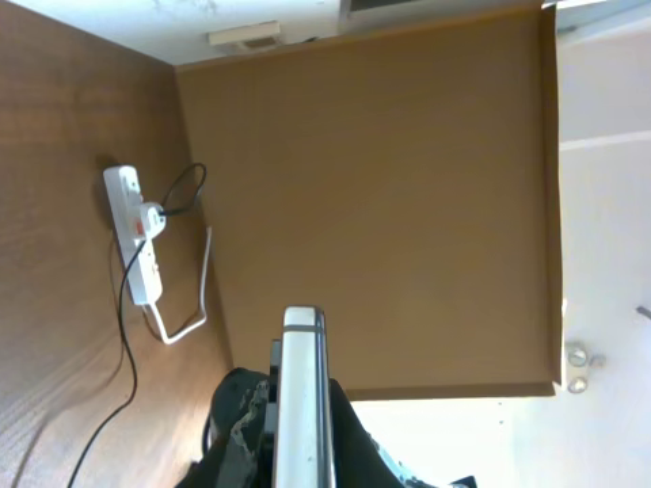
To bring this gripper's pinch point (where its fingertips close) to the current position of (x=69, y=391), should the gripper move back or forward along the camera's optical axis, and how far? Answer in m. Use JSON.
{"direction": "forward", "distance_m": 0.379}

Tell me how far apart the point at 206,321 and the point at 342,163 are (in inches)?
18.06

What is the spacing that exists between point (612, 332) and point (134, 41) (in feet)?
10.425

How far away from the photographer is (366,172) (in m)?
0.982

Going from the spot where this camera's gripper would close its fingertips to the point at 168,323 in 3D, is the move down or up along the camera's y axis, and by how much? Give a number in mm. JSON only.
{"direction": "down", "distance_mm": 105}

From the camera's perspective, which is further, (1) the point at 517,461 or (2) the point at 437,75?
(1) the point at 517,461

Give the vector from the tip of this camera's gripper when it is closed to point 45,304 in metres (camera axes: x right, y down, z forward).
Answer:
(-0.292, 0.030, 0.355)

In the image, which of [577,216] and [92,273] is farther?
[577,216]

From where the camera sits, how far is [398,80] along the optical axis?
0.937 m

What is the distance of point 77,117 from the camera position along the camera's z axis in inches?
21.70

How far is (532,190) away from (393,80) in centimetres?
38.3

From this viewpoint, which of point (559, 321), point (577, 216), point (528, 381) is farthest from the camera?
point (577, 216)

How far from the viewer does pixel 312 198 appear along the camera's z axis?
1001mm

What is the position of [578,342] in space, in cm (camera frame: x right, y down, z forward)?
(162.5, 63.4, 290.2)

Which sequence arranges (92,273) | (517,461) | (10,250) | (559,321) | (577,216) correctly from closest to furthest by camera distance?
(10,250), (92,273), (559,321), (577,216), (517,461)

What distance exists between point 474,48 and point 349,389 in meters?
0.832

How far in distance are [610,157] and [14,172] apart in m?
2.957

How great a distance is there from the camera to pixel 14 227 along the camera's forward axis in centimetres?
41.9

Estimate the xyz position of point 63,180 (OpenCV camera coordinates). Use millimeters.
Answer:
(-313, -75, 506)

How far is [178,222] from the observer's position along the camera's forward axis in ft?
2.807

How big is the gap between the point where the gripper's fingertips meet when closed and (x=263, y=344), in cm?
103.8

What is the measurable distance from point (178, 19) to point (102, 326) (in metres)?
0.442

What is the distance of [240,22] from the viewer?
694 millimetres

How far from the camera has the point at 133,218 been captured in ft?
1.966

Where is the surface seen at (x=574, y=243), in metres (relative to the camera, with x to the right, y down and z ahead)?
(1.505, -0.004, 2.735)

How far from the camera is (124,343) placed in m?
0.600

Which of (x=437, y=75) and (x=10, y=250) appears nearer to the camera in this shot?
(x=10, y=250)
